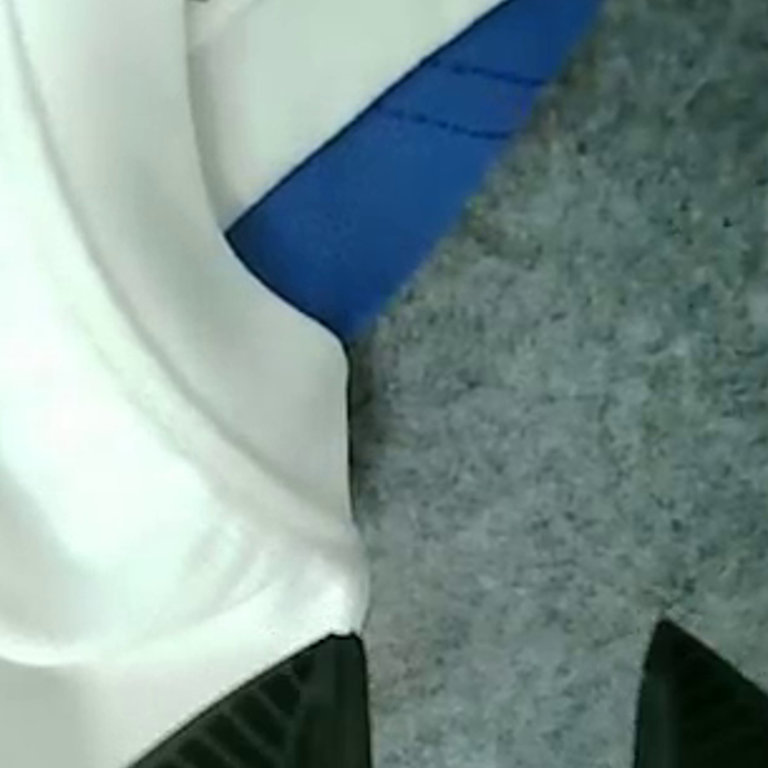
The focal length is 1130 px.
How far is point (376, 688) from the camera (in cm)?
19.3
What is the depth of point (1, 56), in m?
0.113
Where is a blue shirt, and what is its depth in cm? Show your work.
Position in the image: (419, 162)
Edges: (278, 293), (588, 25)
Apparent span = √((588 − 278)² + (293 − 25)²) = 410 px
Physical span ≈ 4.7 cm
Distance = focal length × physical span ÷ apparent span = 1130 × 4.7 ÷ 410 = 13.0 cm
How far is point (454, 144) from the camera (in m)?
0.132
